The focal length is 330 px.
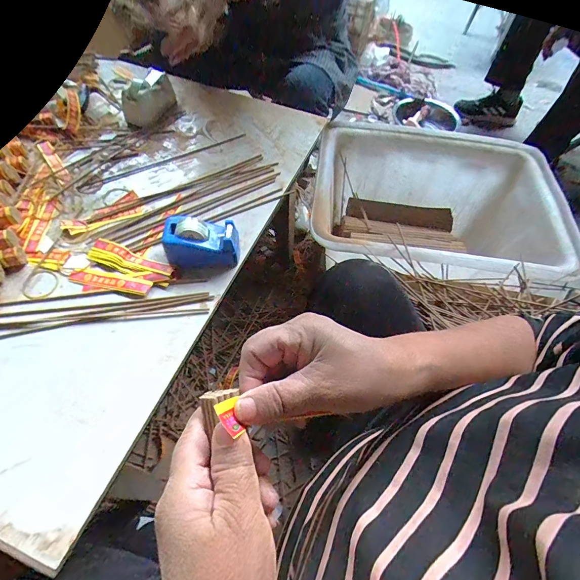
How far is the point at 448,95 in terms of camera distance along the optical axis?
144.3cm

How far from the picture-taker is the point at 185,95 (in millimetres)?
720

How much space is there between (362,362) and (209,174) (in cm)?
49.6

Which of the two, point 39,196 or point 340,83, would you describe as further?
point 340,83

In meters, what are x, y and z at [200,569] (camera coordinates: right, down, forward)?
(-0.038, 0.119, 0.140)

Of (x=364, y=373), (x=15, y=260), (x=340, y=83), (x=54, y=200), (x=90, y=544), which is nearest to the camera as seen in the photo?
(x=364, y=373)

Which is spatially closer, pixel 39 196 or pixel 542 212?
pixel 39 196

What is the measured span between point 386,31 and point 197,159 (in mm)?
2063

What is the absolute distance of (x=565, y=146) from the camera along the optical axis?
1170 millimetres

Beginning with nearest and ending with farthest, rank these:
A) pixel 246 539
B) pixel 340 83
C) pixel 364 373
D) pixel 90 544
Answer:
pixel 246 539, pixel 364 373, pixel 90 544, pixel 340 83

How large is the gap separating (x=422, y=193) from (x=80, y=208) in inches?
35.15

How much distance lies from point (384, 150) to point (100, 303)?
31.20 inches

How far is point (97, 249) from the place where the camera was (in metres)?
0.469

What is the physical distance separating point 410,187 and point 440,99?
806 millimetres

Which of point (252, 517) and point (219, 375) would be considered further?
point (219, 375)

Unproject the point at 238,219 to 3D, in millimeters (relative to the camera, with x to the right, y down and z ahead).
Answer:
(-82, -113, 523)

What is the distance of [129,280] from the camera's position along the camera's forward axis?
44.6 cm

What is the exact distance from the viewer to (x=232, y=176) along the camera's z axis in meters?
0.585

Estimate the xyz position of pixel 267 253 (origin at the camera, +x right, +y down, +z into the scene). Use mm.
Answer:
(-68, -111, 1005)

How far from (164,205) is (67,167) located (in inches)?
7.68

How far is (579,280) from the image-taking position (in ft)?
2.116

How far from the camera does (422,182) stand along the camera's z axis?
3.124 ft

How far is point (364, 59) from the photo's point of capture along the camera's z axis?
1.710 metres
